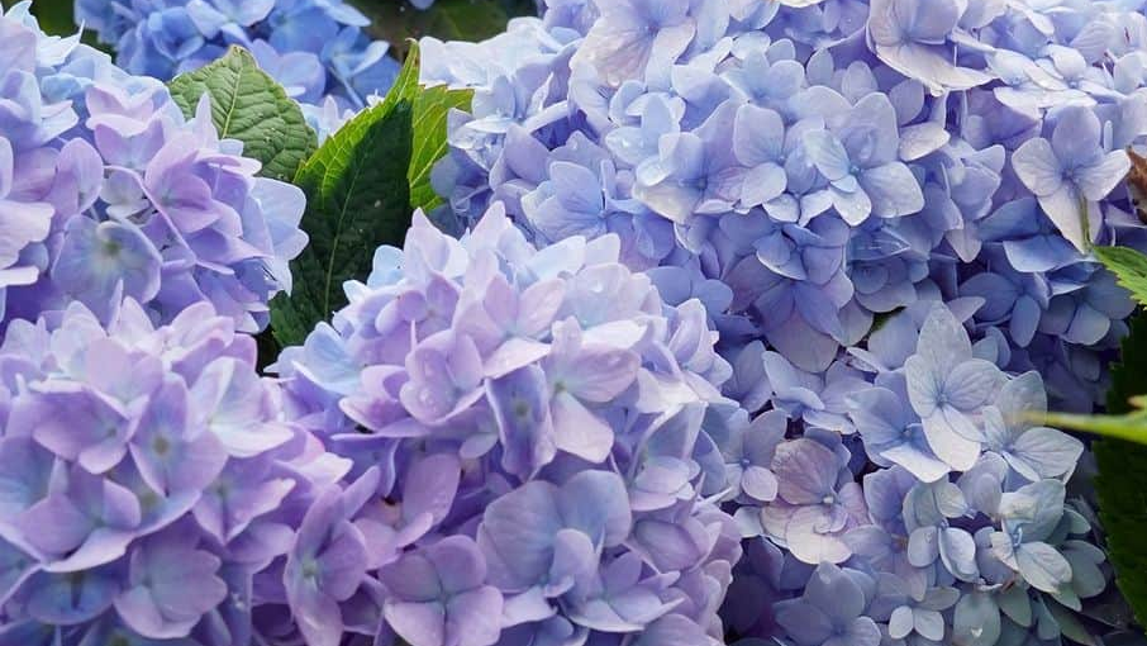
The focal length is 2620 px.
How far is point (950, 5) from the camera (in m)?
0.647
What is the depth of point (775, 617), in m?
0.601
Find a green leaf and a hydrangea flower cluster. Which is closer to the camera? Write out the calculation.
Green leaf: pixel (350, 209), depth ≈ 66.9 cm
Hydrangea flower cluster: pixel (494, 530), depth ≈ 55.4 cm
Comparison: 55.4 < 66.9
Answer: hydrangea flower cluster
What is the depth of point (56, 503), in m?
0.534
